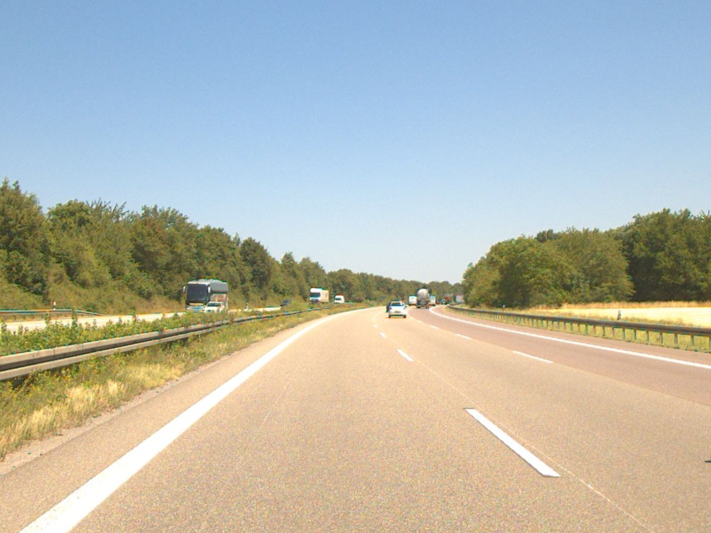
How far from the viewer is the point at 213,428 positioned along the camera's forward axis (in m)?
12.5

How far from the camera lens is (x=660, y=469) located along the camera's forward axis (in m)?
9.75

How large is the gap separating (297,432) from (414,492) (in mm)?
4033

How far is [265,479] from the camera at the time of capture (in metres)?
8.92

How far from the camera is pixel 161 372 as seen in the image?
67.0 ft

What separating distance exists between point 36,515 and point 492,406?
9.22 metres

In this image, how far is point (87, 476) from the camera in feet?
29.5

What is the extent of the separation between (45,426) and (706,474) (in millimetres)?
7409

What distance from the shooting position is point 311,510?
7711mm

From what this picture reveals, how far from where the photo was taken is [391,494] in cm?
837

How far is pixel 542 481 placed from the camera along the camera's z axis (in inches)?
355

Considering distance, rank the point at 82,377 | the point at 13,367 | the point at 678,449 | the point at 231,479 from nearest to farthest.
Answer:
the point at 231,479 < the point at 678,449 < the point at 13,367 < the point at 82,377

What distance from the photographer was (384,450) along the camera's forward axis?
10.8m

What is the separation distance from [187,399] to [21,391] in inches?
115

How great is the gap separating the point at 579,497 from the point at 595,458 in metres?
2.22

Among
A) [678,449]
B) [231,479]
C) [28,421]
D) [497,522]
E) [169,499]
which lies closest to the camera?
[497,522]

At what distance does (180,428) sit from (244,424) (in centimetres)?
92

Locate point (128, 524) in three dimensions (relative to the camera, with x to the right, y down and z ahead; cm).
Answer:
(-154, 166, 705)

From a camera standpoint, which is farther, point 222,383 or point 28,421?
point 222,383

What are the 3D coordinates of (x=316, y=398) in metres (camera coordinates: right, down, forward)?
(-0.62, 1.99, 16.56)

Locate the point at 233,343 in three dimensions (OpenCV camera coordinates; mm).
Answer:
(-3966, 2404, 34188)

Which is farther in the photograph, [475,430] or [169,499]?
[475,430]

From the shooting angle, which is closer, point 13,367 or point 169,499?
point 169,499
